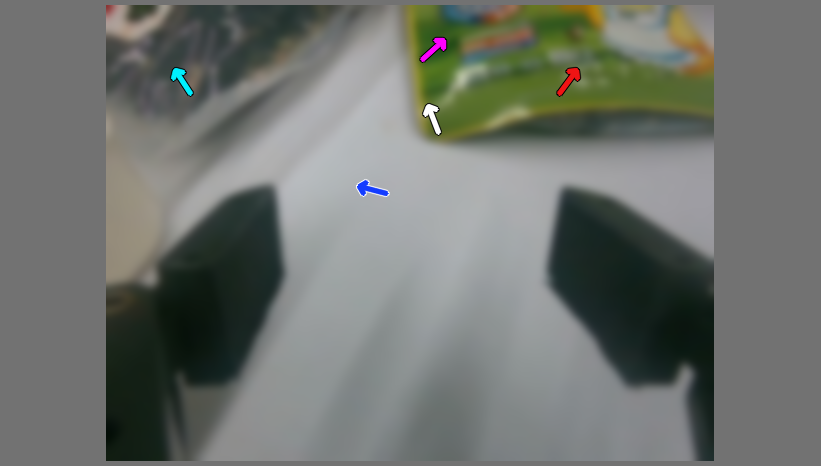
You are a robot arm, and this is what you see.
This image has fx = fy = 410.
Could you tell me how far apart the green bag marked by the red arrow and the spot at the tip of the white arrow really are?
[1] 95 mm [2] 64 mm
[2]

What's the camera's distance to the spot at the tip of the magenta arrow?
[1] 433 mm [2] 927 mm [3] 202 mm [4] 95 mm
[3]

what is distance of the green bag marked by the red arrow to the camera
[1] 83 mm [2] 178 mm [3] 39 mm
[2]

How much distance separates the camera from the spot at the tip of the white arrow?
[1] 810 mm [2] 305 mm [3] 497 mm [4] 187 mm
[4]

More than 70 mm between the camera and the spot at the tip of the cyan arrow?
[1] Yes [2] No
[1]

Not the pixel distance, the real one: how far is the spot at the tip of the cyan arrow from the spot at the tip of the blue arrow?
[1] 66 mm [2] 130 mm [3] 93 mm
[3]

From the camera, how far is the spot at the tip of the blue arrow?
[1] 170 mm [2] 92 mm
[1]

